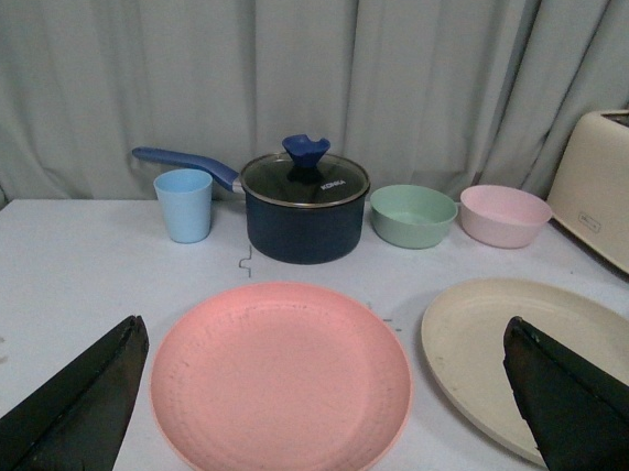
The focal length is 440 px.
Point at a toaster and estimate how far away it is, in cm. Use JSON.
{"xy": [588, 196], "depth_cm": 58.4}
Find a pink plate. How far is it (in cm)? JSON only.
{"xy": [282, 385], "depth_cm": 40.2}
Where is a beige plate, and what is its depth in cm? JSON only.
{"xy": [464, 326], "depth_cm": 45.8}
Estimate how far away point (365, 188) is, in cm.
54.3
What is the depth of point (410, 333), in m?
0.466
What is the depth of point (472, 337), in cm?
44.5
